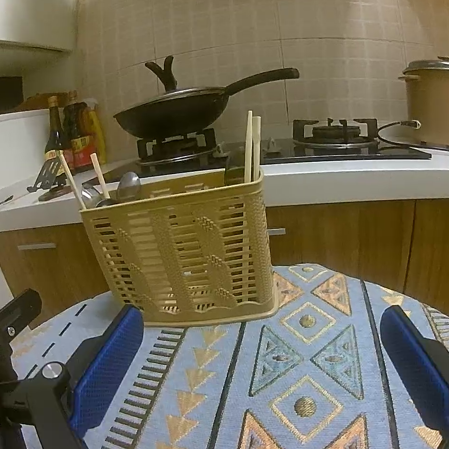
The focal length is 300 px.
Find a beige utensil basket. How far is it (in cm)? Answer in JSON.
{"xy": [184, 254], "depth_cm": 26.7}
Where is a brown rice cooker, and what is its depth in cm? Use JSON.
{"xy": [446, 92], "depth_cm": 58.3}
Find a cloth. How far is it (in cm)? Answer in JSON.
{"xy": [285, 424], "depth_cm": 18.4}
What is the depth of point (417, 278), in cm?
51.9
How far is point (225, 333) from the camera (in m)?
0.287
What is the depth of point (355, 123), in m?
0.946
